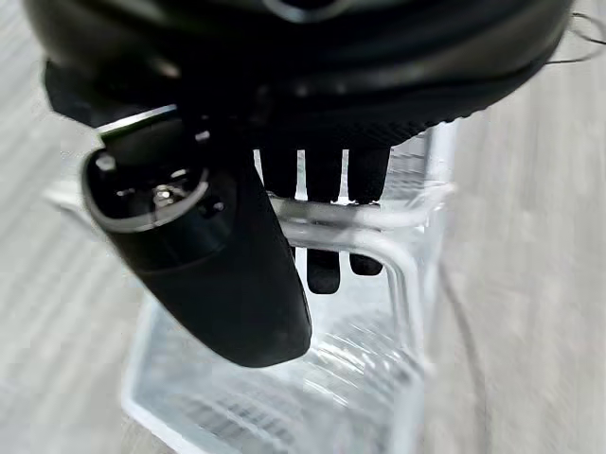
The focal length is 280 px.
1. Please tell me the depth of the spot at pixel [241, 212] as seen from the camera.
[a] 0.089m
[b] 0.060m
[b]
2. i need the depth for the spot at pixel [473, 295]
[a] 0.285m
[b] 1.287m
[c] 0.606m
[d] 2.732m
[c]
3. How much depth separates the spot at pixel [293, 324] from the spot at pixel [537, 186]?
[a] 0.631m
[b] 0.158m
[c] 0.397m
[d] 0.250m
[a]
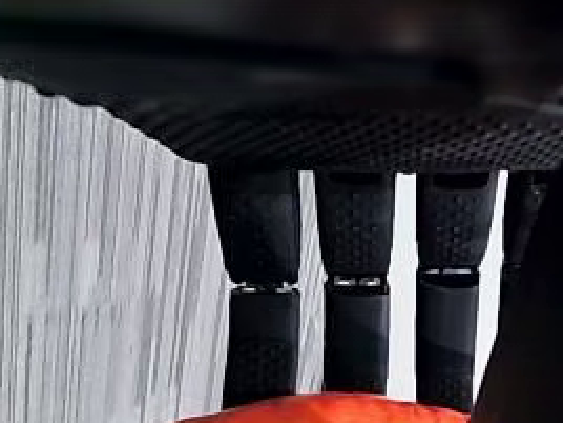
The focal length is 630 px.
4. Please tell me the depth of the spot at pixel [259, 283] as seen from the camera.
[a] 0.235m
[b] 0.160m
[b]
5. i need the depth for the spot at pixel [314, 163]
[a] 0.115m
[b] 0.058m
[a]
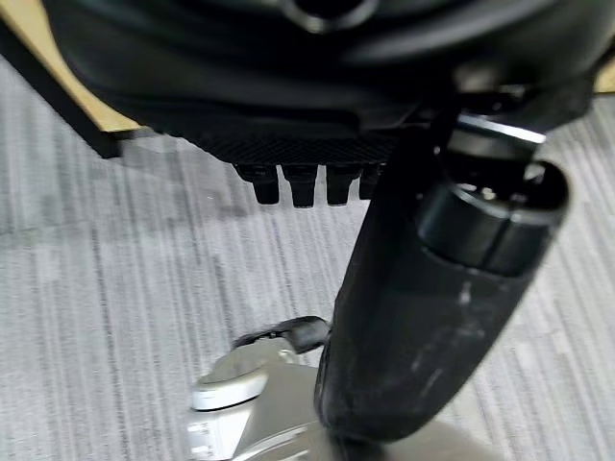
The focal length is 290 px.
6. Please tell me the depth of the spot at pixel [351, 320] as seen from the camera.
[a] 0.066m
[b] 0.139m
[a]
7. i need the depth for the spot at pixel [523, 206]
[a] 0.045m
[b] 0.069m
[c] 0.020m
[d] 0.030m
[a]
